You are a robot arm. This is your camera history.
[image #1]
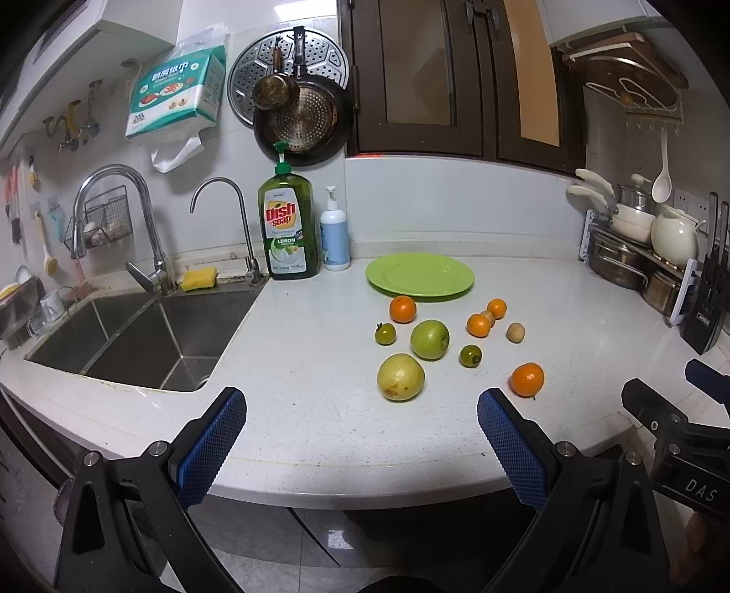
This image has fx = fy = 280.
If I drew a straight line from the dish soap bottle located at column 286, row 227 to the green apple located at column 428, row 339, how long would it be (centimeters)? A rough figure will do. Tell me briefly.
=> Roughly 37 cm in a straight line.
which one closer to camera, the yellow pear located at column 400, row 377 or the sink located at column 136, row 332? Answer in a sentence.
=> The yellow pear is nearer the lens.
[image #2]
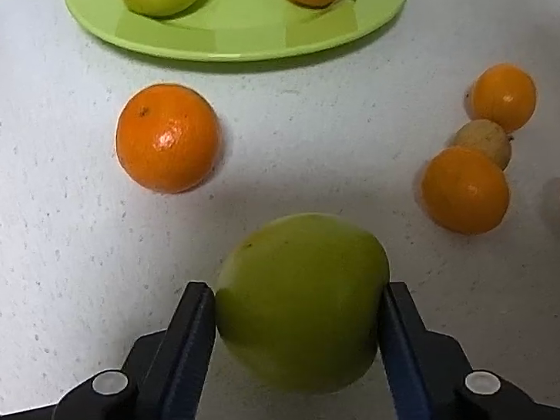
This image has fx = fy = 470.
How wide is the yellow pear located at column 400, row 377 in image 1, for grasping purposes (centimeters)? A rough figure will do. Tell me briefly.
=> Roughly 5 cm.
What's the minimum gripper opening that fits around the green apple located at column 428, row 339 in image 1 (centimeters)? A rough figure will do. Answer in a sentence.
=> I'd put it at 5 cm.
